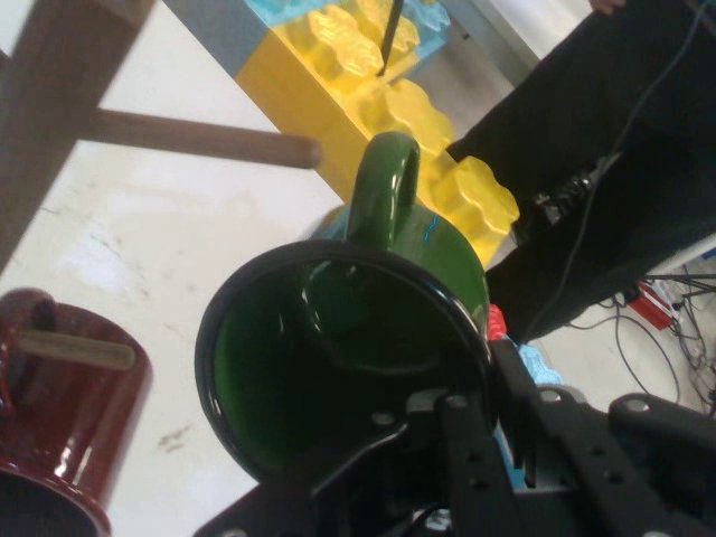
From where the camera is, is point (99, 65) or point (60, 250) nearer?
point (99, 65)

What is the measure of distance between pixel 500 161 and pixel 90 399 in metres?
0.840

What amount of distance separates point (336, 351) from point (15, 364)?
0.136 metres

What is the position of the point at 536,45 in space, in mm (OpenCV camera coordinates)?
(349, -438, 1341)

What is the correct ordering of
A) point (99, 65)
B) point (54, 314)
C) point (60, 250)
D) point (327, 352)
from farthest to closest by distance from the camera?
point (60, 250) > point (54, 314) > point (327, 352) > point (99, 65)

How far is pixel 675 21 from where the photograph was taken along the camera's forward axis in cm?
83.0

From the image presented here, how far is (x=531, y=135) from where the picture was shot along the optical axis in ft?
3.336

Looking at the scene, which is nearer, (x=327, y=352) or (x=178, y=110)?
(x=327, y=352)

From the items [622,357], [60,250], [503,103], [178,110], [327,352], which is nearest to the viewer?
[327,352]

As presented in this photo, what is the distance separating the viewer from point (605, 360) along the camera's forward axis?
6.767 feet

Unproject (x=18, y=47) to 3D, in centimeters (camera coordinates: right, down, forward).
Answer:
(-8.1, -5.2, 16.2)

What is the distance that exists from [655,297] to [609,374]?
56.0cm

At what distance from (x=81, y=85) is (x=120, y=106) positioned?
0.422 meters

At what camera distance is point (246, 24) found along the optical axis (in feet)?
2.967

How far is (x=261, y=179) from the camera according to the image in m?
0.615

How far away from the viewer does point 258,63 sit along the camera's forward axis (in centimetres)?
93.7

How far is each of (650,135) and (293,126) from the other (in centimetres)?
48.5

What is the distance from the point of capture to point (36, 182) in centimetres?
18.9

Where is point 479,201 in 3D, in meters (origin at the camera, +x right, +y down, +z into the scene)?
(0.171, -0.093, 0.958)

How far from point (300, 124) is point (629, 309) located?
5.812 feet

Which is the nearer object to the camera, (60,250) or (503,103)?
(60,250)

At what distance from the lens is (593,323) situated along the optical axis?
2.133 m

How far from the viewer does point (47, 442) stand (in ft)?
0.877
